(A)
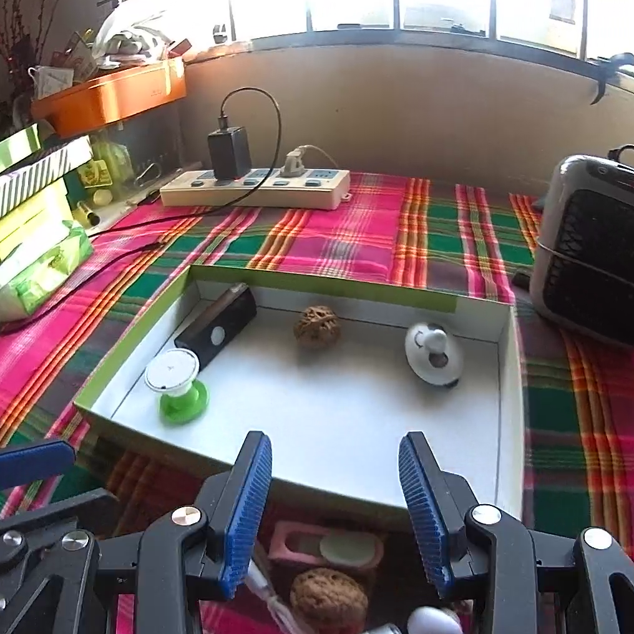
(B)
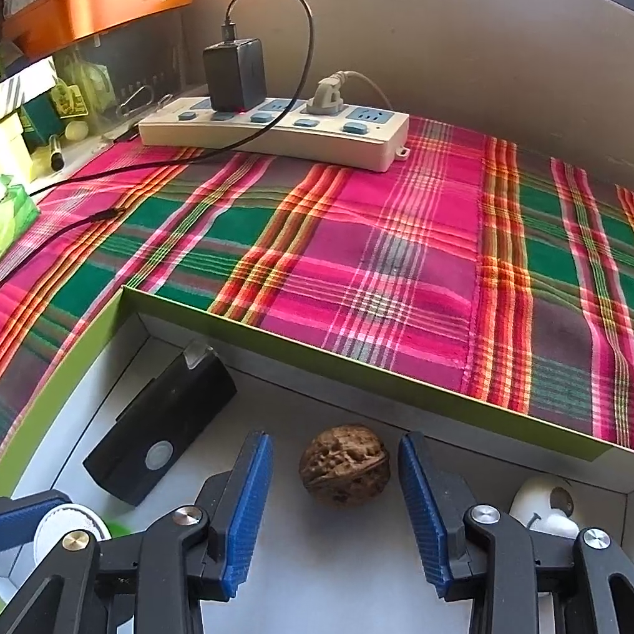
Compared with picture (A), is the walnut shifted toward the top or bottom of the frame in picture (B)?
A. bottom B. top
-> A
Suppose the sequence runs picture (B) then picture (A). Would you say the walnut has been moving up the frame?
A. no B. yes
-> B
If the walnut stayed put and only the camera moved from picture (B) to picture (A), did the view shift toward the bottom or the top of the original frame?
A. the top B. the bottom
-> B
